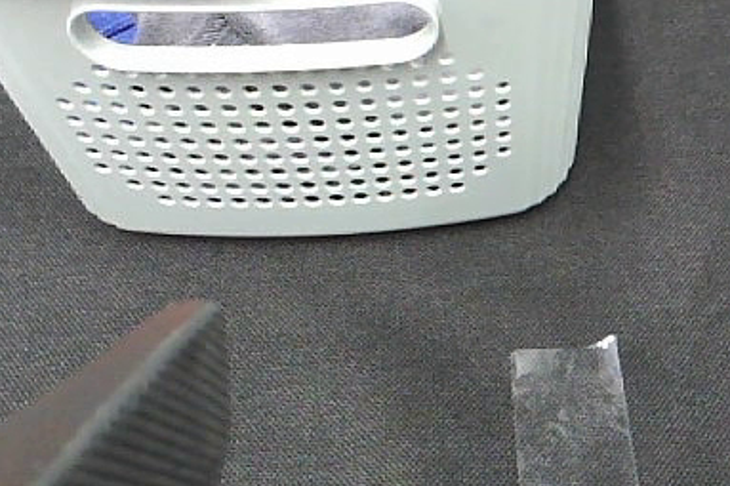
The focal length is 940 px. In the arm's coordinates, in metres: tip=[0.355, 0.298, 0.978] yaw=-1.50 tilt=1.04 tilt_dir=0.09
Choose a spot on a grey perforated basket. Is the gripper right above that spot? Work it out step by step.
Grey perforated basket: at (311, 117)
Spot straight below the gripper: below the image
Error right in the image ≈ -0.077 m
Error up in the image ≈ 0.176 m
Image right, in the arm's axes = (cos(yaw), sin(yaw)) = (cos(-1.50), sin(-1.50)) = (0.071, -0.997)
Image up, in the arm's axes = (-sin(yaw), cos(yaw)) = (0.997, 0.071)
Move = error right × image right + error up × image up = -0.077 × (0.071, -0.997) + 0.176 × (0.997, 0.071) = (0.170, 0.089) m
Target = tip + move = (0.355, 0.298) + (0.170, 0.089) = (0.525, 0.387) m
Length of the move = √(0.170² + 0.089²) = 0.192 m
Lined up (within 0.02 m)? 0.192 ≥ 0.02, so no
